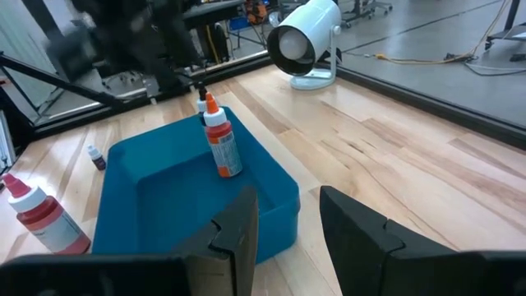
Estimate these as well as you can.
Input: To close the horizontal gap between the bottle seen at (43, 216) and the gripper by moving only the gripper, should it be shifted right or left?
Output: left
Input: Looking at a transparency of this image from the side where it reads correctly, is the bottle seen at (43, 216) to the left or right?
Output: left
